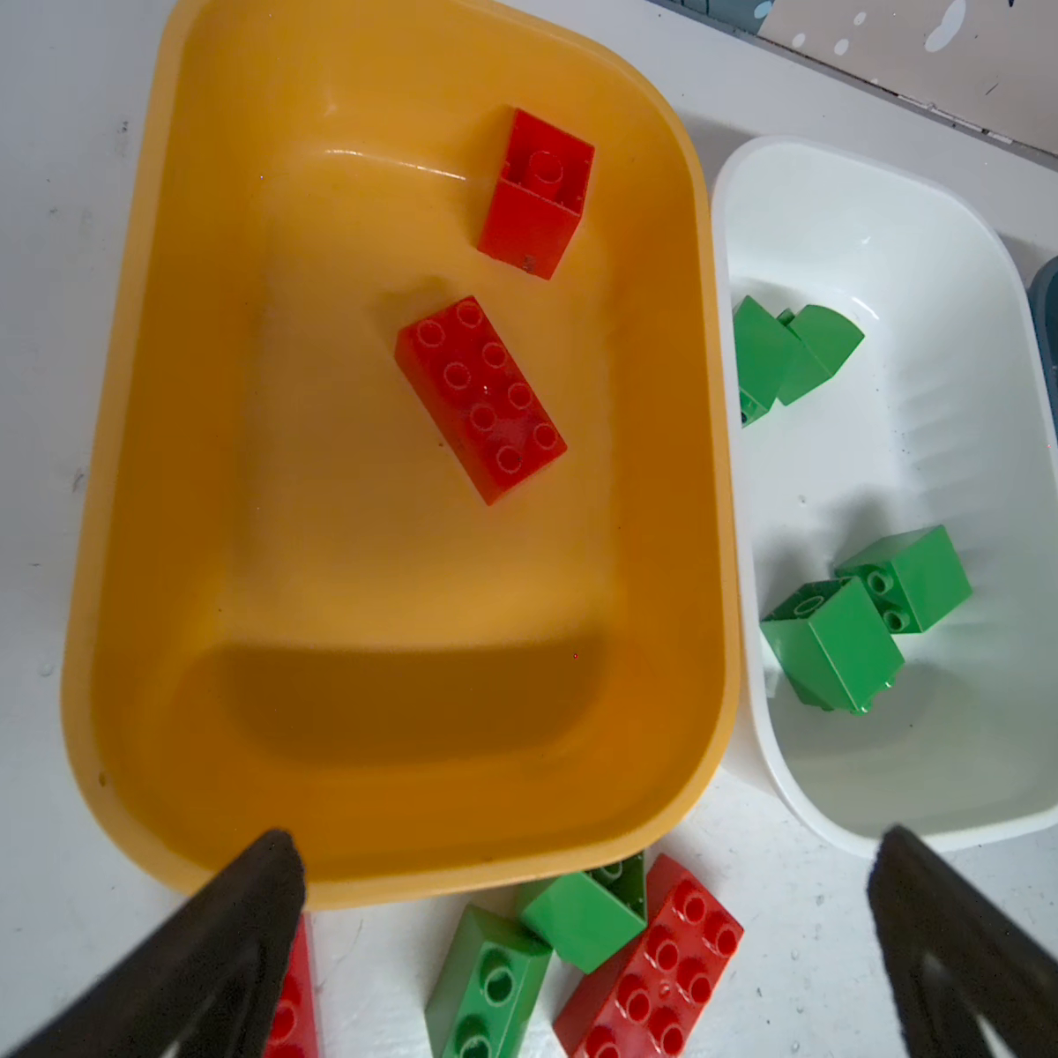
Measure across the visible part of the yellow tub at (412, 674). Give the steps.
Real size: about 16.3 cm
Opposite edges: (93, 454), (726, 454)
Size in pixels = 726 - 93 = 633 px
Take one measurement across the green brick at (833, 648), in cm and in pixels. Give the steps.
Real size: about 4.2 cm
Opposite edges: (787, 675), (882, 622)
Size in pixels = sqrt((882 - 787)^2 + (675 - 622)^2) = 109 px
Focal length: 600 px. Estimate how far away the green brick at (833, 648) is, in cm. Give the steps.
Distance = focal length * real size / size in pixels = 600 * 4.2 / 109 = 23.1 cm
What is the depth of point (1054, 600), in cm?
24.4
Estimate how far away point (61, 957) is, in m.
0.161
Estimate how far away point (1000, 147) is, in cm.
43.8
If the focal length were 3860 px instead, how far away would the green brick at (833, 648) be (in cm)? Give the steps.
Distance = focal length * real size / size in pixels = 3860 * 4.2 / 109 = 148.7 cm
